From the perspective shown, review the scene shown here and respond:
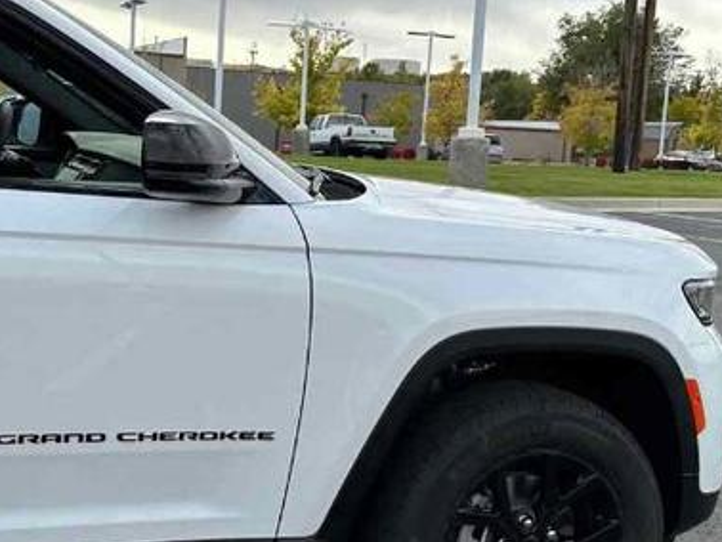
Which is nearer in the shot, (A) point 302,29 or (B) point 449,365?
(B) point 449,365

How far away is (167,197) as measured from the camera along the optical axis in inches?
103

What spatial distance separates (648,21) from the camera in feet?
101

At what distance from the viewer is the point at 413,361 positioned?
2877 millimetres

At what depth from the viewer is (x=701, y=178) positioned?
32846 millimetres

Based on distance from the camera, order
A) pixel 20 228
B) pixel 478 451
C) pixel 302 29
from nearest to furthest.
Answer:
1. pixel 20 228
2. pixel 478 451
3. pixel 302 29

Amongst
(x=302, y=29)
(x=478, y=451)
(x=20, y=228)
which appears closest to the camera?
(x=20, y=228)

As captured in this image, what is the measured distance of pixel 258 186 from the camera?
2771 mm

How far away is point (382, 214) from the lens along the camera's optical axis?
289cm

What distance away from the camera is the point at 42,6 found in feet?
8.84

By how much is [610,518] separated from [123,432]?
1.35 metres

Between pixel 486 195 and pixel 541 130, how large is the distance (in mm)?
72906

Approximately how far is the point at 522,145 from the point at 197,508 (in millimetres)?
74017

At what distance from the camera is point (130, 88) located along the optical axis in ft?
9.01

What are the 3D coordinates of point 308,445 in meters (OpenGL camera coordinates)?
(-0.13, -0.42, -2.83)

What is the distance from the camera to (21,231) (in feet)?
8.23

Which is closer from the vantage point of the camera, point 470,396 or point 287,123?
point 470,396

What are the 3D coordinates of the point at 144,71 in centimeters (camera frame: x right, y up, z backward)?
(-52, 48, -281)

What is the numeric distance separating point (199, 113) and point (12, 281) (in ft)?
2.00

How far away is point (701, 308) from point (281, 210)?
4.35ft

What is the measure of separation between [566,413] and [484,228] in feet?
1.73

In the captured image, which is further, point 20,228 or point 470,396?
point 470,396

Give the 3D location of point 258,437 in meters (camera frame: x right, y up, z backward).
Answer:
(-0.24, -0.40, -2.78)
